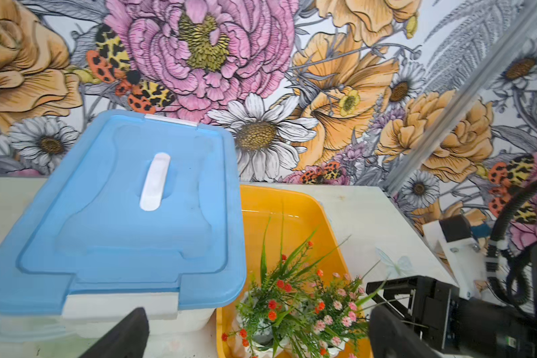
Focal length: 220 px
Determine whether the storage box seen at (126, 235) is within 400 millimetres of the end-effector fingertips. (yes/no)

yes

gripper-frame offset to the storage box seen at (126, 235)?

left 151 millimetres, then down 65 millimetres, then forward 143 millimetres

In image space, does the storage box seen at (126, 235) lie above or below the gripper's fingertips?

above

